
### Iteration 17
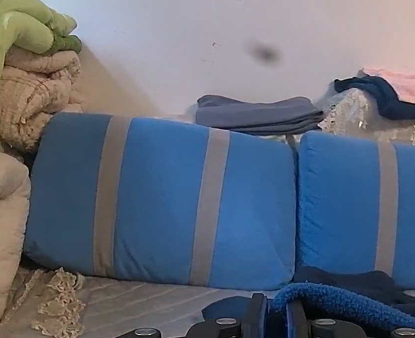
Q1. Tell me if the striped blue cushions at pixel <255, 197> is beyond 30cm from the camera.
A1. Yes.

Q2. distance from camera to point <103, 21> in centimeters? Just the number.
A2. 90.3

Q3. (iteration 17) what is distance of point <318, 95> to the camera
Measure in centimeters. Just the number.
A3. 92.0


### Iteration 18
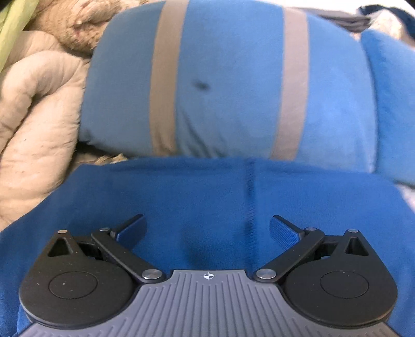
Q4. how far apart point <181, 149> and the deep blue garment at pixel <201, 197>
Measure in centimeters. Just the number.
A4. 14.2

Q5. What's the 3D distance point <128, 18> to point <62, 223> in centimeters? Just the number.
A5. 34.0

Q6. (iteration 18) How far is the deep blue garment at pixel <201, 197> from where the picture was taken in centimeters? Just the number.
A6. 19.6

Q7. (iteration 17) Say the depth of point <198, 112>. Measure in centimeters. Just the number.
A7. 84.4

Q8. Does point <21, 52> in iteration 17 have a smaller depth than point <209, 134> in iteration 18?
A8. No.

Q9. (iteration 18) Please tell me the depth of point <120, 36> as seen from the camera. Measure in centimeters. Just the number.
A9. 24.6

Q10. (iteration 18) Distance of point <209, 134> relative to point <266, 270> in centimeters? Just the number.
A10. 25.3

